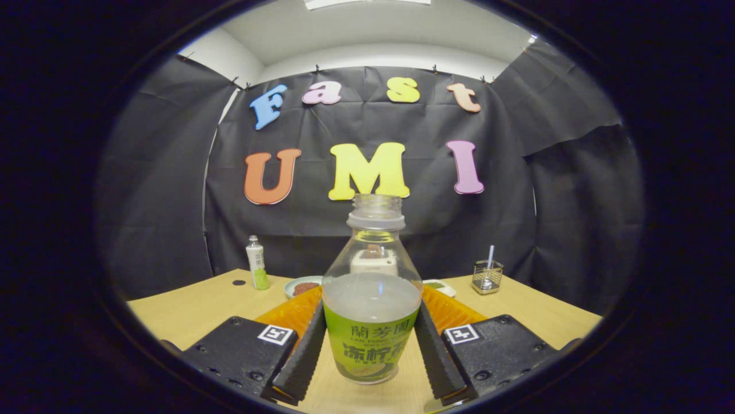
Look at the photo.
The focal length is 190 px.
the spot at pixel [439, 288] z distance from camera: 51 cm
the spot at pixel [422, 232] z distance from camera: 73 cm
the spot at pixel [304, 322] z distance from camera: 8 cm
the spot at pixel [301, 338] z distance from camera: 7 cm
the spot at pixel [443, 98] z distance from camera: 81 cm
the spot at pixel [286, 241] z distance from camera: 73 cm
